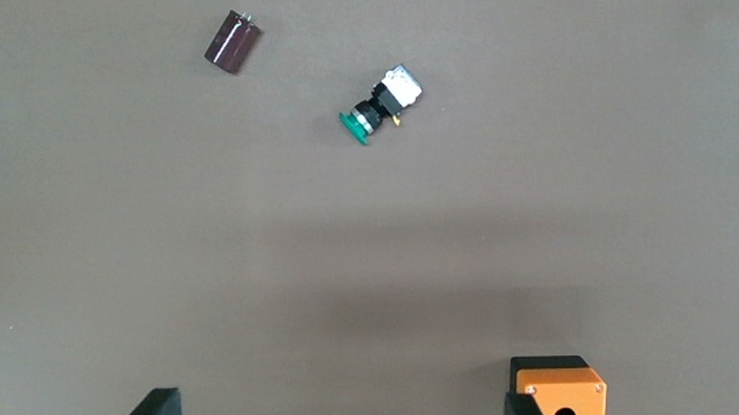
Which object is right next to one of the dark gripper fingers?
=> The orange and black box
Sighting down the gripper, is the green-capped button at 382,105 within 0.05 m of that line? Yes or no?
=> no
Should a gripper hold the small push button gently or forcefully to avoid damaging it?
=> Gently
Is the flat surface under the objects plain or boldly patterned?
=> Plain, with soft shadows
